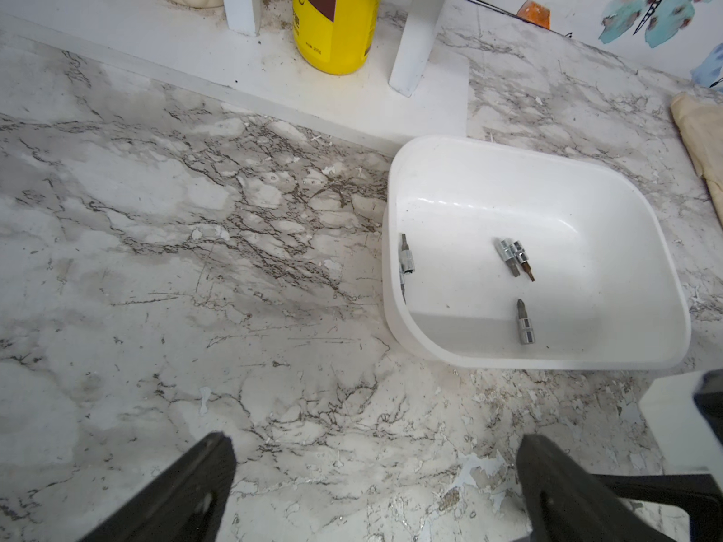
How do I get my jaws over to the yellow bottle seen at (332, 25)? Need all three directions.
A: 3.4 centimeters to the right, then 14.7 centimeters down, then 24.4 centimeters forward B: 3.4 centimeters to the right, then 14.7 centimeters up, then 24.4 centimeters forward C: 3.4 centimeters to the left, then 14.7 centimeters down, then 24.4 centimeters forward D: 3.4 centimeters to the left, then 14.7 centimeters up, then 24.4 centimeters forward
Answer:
D
